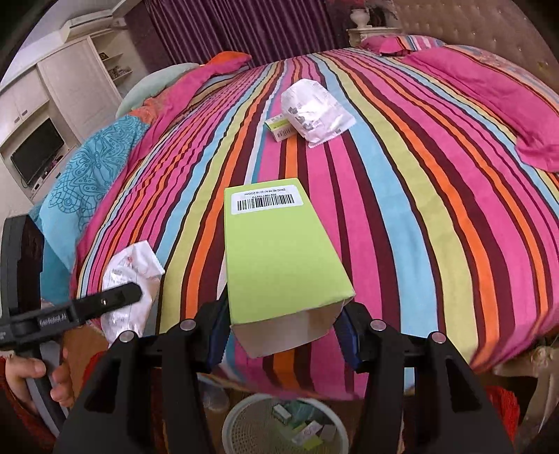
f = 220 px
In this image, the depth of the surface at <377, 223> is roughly 17.8 centimeters.
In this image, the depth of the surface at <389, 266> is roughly 15.2 centimeters.
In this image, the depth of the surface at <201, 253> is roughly 22.2 centimeters.
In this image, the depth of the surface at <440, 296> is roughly 12.5 centimeters.
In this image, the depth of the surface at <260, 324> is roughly 7.2 centimeters.
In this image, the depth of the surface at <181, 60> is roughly 185.3 centimeters.
